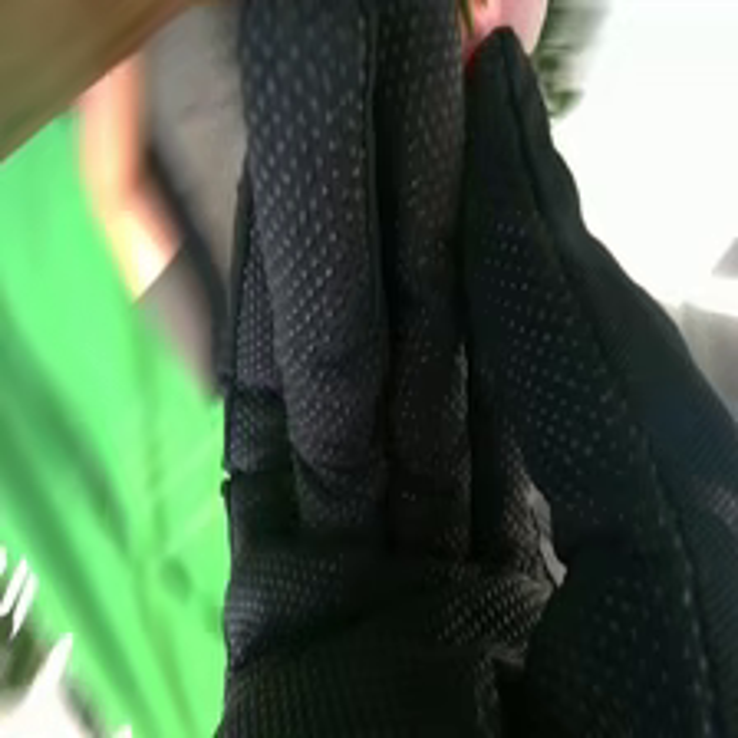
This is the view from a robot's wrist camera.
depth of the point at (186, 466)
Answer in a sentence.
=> In camera coordinates, the point at (186, 466) has a depth of 126 centimeters.
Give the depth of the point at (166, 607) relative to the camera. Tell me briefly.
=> The camera depth at the point at (166, 607) is 136 centimeters.
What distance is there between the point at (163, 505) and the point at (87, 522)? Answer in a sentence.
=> Between the point at (163, 505) and the point at (87, 522), the distance is 27 centimeters.
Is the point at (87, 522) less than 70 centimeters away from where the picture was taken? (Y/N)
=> N.
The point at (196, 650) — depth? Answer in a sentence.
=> In camera coordinates, the point at (196, 650) has a depth of 140 centimeters.
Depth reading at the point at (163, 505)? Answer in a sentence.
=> The camera's distance to the point at (163, 505) comes out to 129 centimeters.
